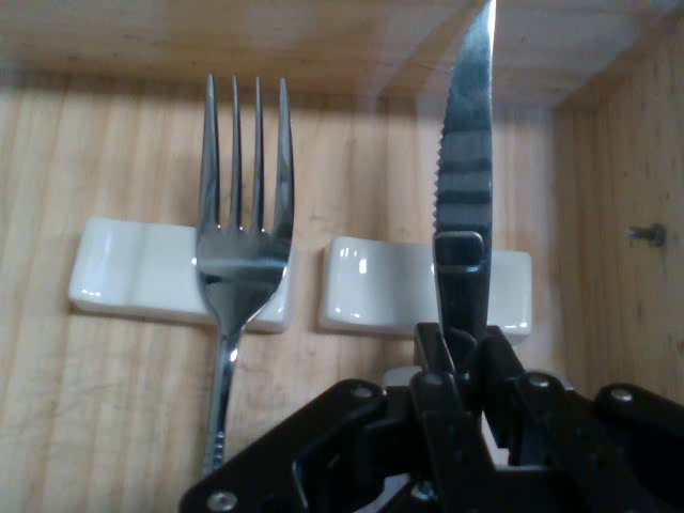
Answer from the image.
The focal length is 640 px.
The steel knife at 466,161 — depth, in m? Number only.
Answer: 0.171
What depth does the camera see the fork at 245,235 at, in m? Number only.
Answer: 0.217
How far is the spot at 200,47 from me, looking through this camera, in m? Number only.
Answer: 0.232
